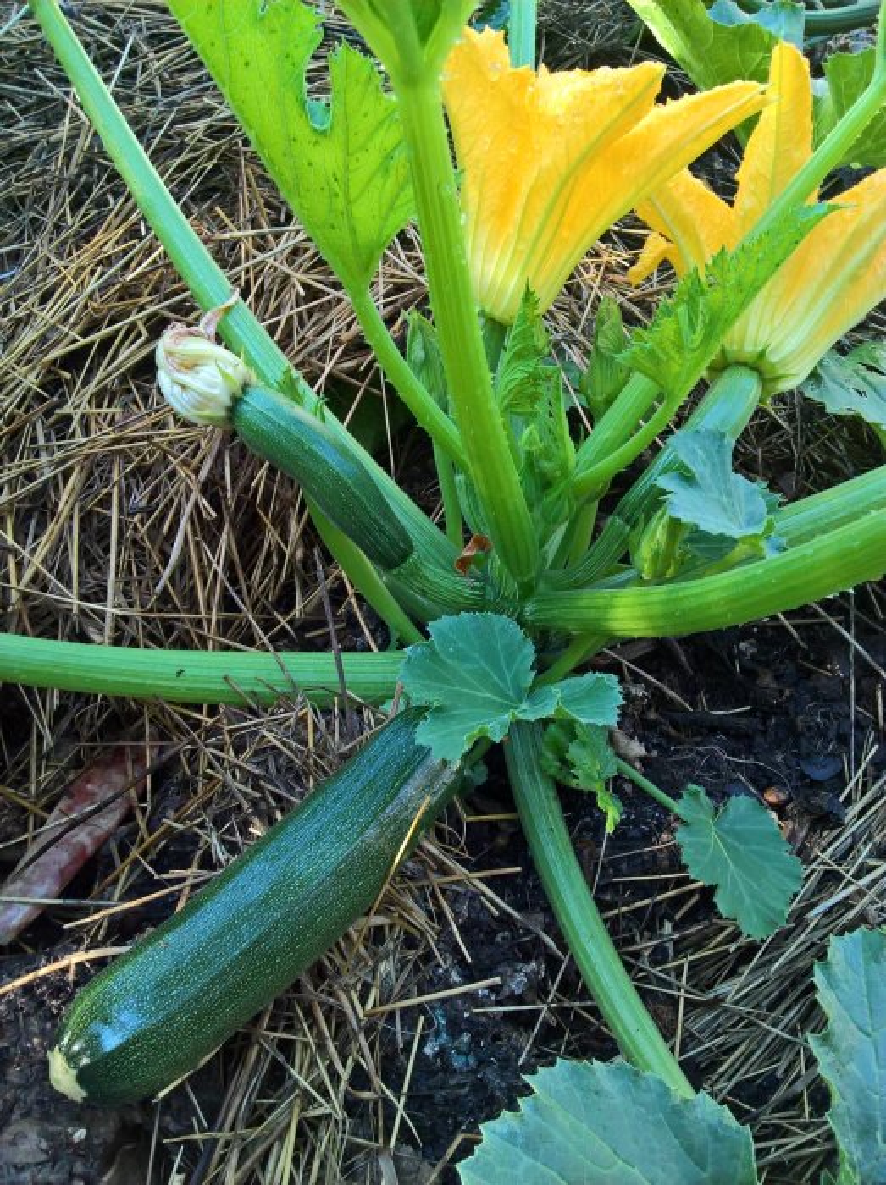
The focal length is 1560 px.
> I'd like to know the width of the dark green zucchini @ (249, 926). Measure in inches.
1.9
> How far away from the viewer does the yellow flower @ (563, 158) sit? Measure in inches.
24.2
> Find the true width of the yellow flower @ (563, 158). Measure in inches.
5.0
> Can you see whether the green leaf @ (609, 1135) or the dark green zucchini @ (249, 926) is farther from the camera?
dark green zucchini
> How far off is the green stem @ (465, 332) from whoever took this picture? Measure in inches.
21.7
